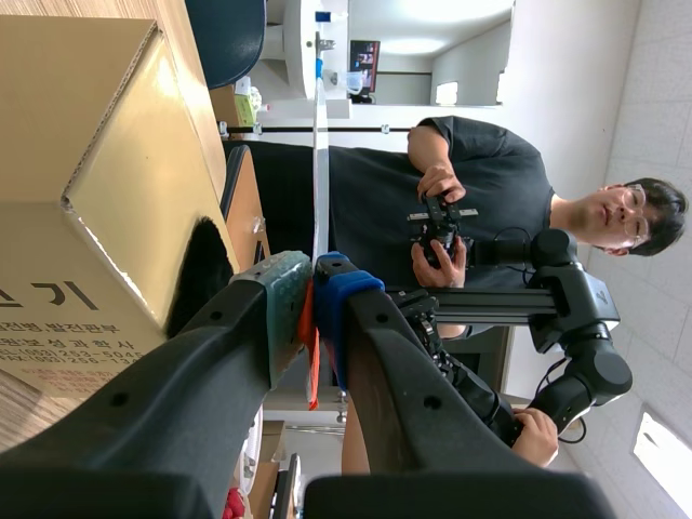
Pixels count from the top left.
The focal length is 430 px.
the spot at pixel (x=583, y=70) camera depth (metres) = 2.32
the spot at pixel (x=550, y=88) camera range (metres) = 2.35
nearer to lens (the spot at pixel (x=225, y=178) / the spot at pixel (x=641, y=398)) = spot at pixel (x=225, y=178)
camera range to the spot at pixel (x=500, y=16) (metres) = 2.32
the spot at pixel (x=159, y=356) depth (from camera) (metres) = 0.07
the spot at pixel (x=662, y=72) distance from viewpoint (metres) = 2.07
